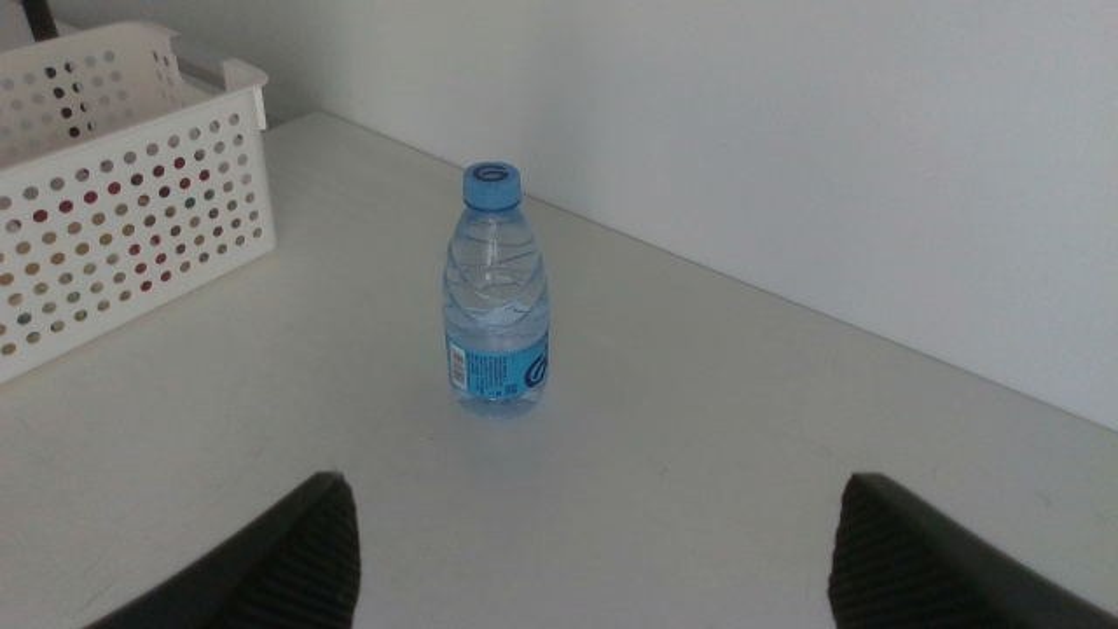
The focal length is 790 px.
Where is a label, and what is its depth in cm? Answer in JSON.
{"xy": [498, 376], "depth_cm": 47.3}
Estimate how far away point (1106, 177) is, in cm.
44.6
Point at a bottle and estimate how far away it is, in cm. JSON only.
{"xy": [495, 278], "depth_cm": 43.8}
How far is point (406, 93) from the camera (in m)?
0.744
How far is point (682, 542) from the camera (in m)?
0.434
